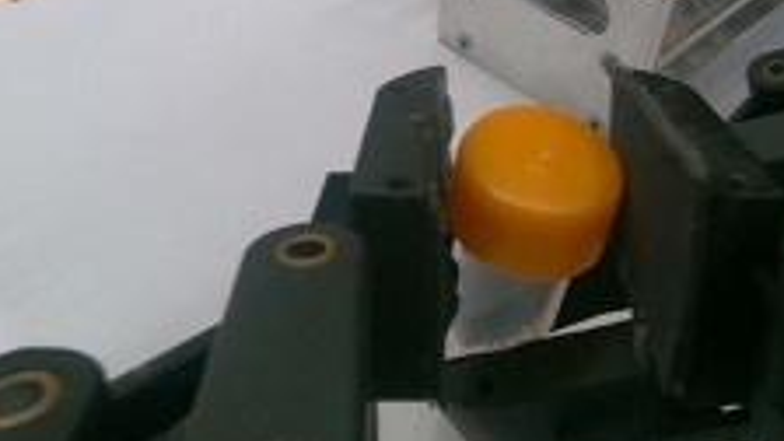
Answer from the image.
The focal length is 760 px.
More than 0.9 centimeters wide: is that true of the orange cap at pixel (537, 169)? True or false? Answer: True
Camera-to-orange cap at pixel (537, 169) range? Answer: 10.1 centimeters, roughly.
